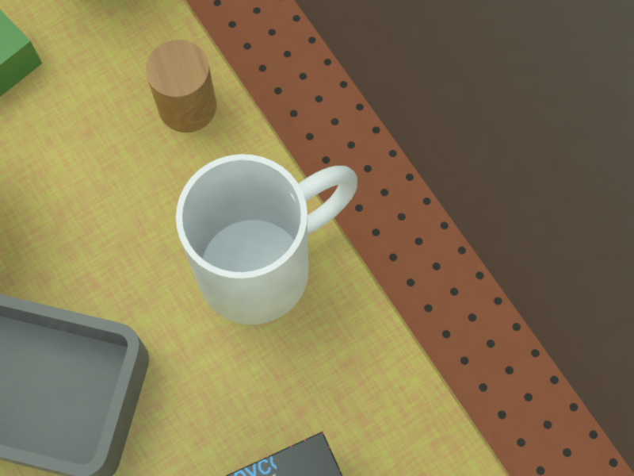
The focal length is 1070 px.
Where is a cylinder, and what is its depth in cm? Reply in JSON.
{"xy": [181, 86], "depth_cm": 60.4}
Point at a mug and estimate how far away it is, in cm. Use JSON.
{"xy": [254, 232], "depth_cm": 62.6}
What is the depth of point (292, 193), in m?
0.547
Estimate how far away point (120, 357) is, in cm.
60.4
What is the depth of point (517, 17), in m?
0.886
